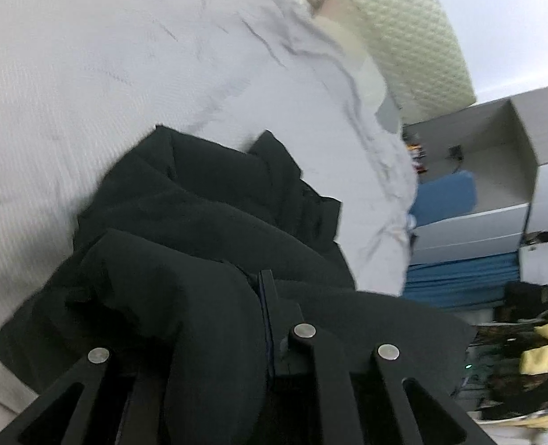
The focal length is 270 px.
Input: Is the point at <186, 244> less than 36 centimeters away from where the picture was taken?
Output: Yes.
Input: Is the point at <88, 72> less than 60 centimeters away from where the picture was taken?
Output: Yes.
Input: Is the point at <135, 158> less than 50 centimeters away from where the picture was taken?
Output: Yes.
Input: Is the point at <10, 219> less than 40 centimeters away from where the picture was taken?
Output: Yes.
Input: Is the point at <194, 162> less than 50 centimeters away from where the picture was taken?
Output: Yes.
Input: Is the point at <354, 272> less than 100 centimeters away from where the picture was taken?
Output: Yes.
